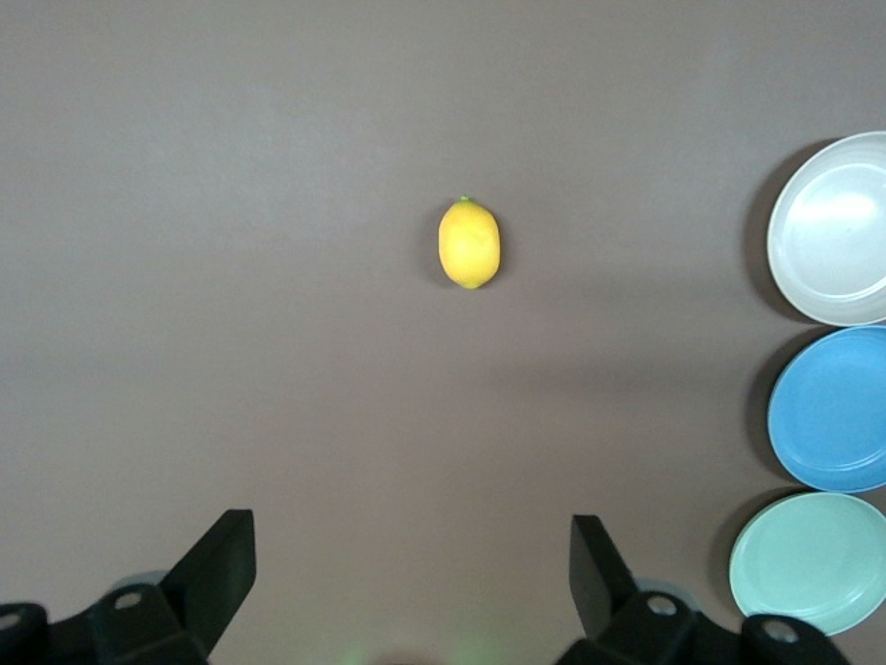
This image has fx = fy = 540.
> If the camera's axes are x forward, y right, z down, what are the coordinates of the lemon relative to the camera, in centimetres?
(52.6, 2.1, -10.7)
